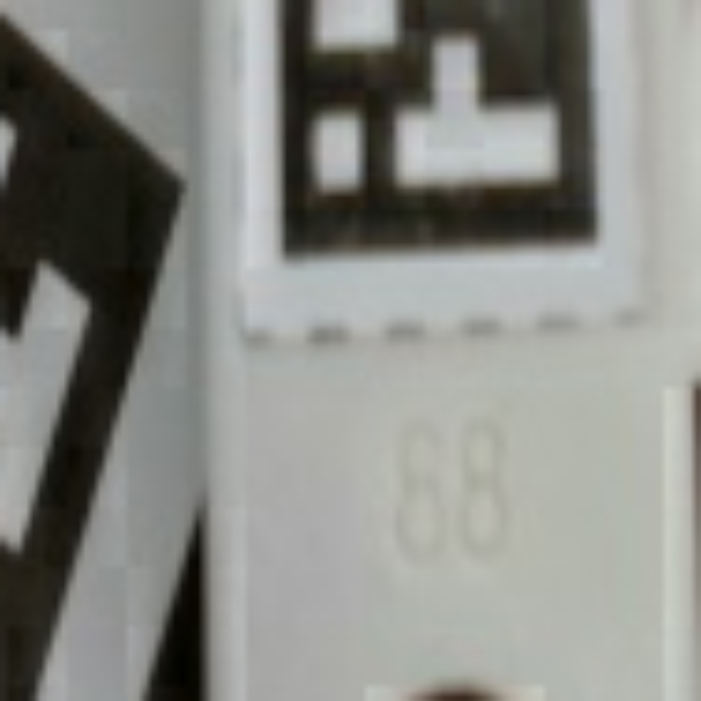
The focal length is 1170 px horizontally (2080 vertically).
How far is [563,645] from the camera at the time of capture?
101 millimetres

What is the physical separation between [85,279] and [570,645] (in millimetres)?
61

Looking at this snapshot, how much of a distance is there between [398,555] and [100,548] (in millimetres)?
48

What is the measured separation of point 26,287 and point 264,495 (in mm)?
46

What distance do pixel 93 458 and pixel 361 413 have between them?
0.153 ft

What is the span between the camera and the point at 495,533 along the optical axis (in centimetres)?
10.1

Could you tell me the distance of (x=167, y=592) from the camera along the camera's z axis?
136 millimetres

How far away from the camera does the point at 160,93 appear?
0.132 metres

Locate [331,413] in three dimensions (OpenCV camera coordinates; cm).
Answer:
(-0.2, 0.3, 10.0)

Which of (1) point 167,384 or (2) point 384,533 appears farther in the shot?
(1) point 167,384

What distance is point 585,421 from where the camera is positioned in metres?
0.101

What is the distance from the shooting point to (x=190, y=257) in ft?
0.437

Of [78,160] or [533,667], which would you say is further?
[78,160]

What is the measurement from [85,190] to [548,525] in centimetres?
5.9

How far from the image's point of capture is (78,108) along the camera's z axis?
0.433 feet

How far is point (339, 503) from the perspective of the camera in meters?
0.100

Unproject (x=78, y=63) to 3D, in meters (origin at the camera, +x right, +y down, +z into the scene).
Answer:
(-0.030, -0.018, 0.131)

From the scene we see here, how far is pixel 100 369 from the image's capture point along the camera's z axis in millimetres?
134

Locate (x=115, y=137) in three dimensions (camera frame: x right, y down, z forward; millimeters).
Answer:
(-26, -13, 132)
